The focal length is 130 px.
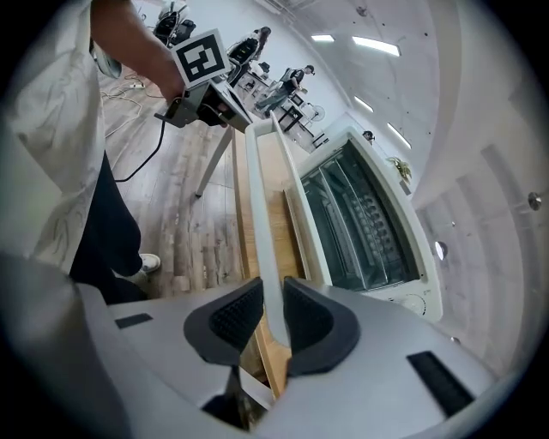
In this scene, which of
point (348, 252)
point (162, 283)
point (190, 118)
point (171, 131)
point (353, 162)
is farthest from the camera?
point (171, 131)

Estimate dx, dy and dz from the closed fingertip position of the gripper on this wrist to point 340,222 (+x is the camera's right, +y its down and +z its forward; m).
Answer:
(0.147, -0.040, 0.150)

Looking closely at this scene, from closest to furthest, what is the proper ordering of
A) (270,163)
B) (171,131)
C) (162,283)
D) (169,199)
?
1. (270,163)
2. (162,283)
3. (169,199)
4. (171,131)

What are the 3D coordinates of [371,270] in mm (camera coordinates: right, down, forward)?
(182, 103, 202)

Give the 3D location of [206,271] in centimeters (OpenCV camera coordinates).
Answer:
(-47.5, 38.1, 79.8)

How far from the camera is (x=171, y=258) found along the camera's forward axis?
68.1 centimetres

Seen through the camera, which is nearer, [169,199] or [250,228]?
[250,228]

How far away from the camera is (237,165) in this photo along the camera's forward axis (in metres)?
0.33

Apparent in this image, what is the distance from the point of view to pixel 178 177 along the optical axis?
921mm

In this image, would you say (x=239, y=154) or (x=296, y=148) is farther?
(x=296, y=148)

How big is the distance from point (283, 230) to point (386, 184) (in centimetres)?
24.9

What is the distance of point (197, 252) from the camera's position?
0.81 m

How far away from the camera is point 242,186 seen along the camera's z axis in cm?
30.7

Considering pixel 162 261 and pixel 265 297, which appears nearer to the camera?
pixel 265 297

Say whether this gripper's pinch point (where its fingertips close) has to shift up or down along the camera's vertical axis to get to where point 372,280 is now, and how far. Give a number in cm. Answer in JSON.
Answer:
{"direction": "down", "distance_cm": 6.9}

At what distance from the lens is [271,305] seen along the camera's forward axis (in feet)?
0.32

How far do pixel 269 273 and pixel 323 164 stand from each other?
1.010 feet

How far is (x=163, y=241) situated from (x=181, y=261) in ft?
0.59

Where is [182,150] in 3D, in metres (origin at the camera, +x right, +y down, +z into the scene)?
(-0.901, -0.643, 1.025)

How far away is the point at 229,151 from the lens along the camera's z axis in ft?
4.79

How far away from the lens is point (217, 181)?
117.2 centimetres

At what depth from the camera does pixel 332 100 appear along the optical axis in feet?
13.84

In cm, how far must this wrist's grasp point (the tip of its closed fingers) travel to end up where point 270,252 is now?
2.2

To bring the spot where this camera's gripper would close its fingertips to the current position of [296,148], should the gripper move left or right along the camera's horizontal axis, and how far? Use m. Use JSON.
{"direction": "right", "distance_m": 0.143}

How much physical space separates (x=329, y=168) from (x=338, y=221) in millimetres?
141

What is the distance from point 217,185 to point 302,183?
1017 mm

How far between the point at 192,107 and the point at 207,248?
90.8cm
